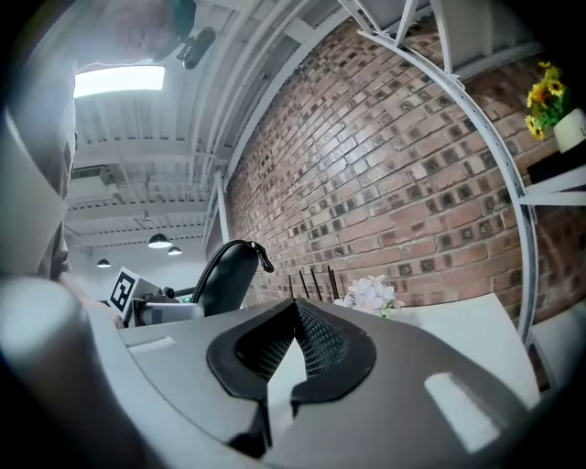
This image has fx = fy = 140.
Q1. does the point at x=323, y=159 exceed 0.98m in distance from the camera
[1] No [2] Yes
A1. [1]

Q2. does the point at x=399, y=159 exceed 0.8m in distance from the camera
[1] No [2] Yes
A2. [1]

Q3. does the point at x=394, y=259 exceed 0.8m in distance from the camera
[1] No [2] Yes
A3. [1]

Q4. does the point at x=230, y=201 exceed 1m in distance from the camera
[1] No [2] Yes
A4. [2]

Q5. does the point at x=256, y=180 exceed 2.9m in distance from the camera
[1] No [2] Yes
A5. [1]

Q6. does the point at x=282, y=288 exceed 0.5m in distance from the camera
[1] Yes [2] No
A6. [1]

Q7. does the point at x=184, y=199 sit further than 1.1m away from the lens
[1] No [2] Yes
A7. [2]

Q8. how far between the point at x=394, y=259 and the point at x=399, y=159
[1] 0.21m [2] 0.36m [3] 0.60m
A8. [2]

